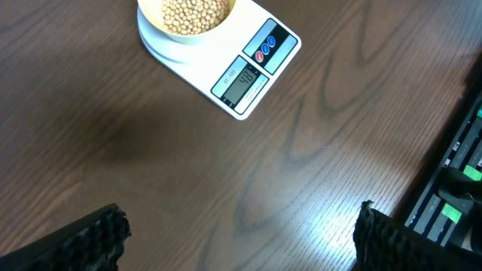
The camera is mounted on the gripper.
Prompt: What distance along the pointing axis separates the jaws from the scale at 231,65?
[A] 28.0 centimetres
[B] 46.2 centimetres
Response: A

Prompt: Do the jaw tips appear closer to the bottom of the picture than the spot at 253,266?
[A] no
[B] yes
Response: A

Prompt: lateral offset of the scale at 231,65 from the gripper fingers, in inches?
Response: left by 0.7 inches

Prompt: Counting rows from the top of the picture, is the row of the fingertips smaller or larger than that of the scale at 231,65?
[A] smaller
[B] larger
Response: B

